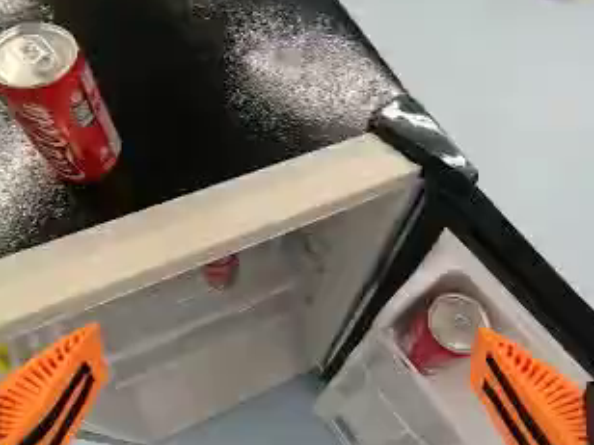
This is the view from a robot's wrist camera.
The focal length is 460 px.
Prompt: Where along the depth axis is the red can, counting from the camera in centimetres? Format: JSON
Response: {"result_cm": 28.9}

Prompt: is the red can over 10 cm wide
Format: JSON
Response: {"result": false}

